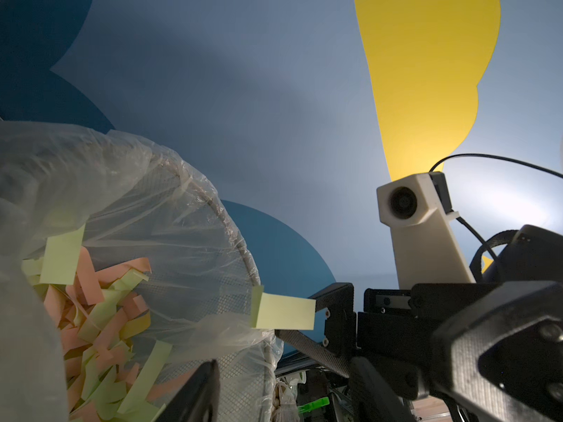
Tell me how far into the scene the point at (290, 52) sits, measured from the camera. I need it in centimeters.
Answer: 34.2 centimeters.
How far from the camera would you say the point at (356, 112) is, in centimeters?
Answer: 37.6 centimeters.
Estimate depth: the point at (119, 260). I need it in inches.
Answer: 11.0 inches.
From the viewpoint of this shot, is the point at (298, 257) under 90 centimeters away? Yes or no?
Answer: Yes.
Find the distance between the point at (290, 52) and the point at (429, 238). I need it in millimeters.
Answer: 301 millimeters.
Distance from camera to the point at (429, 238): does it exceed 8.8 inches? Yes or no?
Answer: No.
